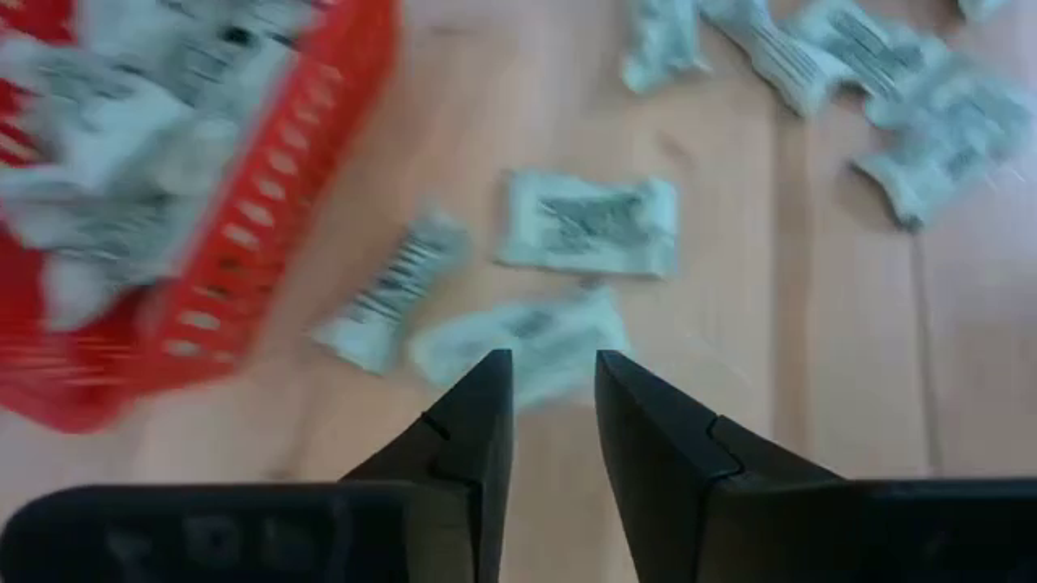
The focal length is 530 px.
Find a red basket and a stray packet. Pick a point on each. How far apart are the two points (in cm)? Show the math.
Red basket: pixel (73, 374), depth ~ 11.2 cm
Stray packet: pixel (592, 227), depth ~ 16.2 cm
Gap across the image ~ 12.4 cm
Depth gap = 16.2 - 11.2 = 5.0 cm
Total distance = sqrt(gap across the image**2 + depth gap**2) = sqrt(12.4**2 + 5.0**2) = 13.4 cm
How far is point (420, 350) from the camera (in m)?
0.148
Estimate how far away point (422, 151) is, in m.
0.174
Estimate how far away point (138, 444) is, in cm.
14.9
